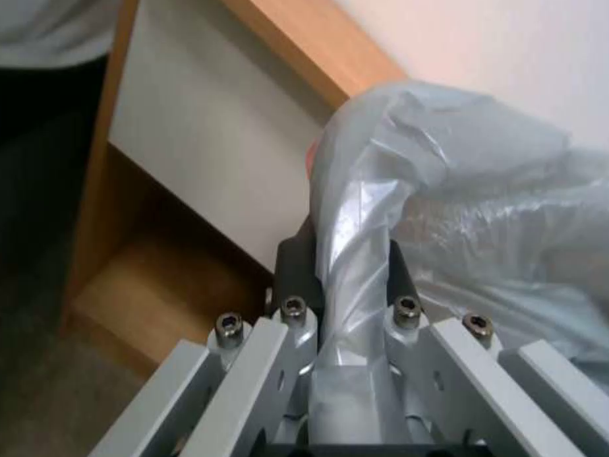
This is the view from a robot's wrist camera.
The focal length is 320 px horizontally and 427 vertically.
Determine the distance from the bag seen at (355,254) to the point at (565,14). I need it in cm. 58.7 centimetres
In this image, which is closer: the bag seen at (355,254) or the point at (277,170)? the bag seen at (355,254)
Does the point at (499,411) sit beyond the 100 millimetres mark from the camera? no
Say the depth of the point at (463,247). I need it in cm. 15.4 centimetres
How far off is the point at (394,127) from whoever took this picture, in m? 0.115 metres
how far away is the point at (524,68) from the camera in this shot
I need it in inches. 20.4 inches
